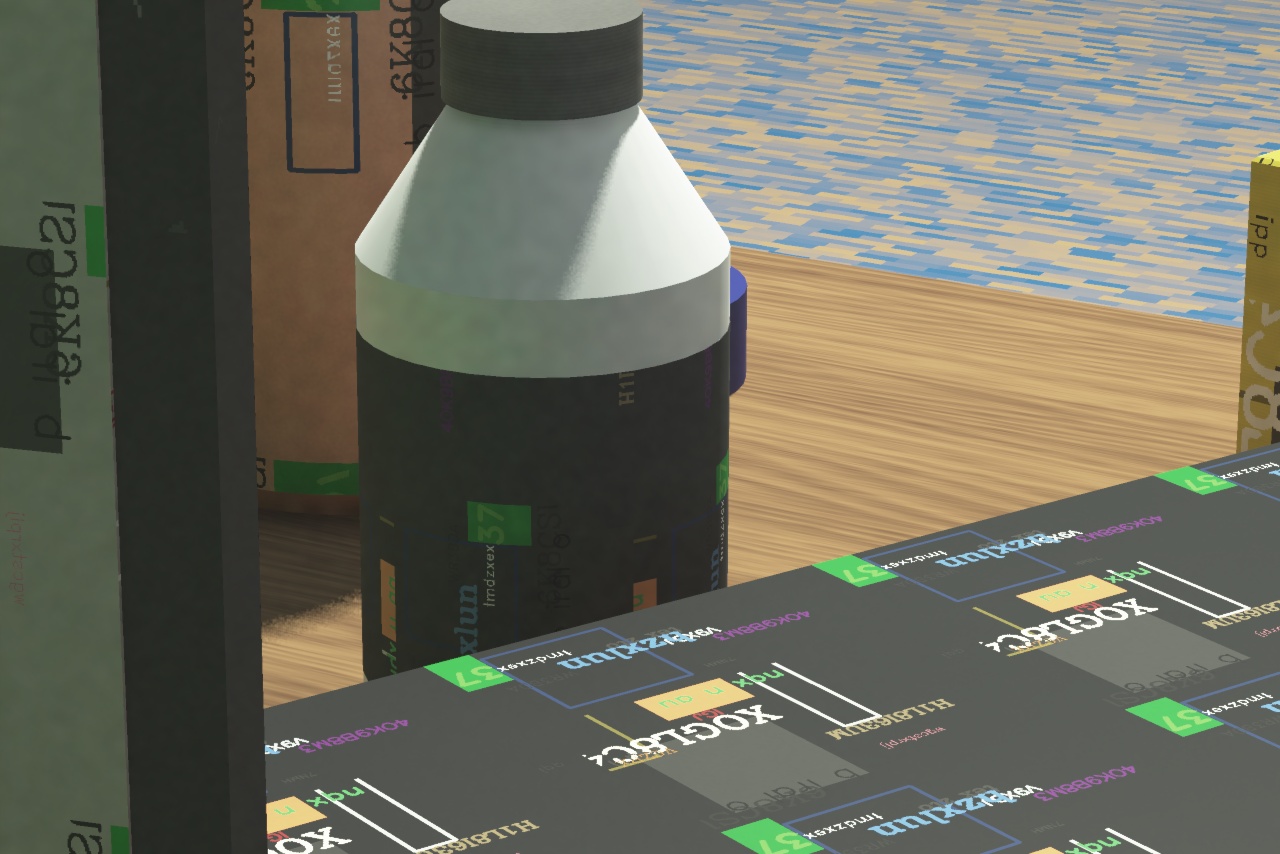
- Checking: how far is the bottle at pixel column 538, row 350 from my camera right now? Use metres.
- Roughly 0.594 m.
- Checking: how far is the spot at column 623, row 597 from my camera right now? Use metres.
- Roughly 0.609 m.
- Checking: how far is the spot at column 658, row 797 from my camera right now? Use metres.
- Roughly 0.490 m.
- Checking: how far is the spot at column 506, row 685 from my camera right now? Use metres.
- Roughly 0.523 m.
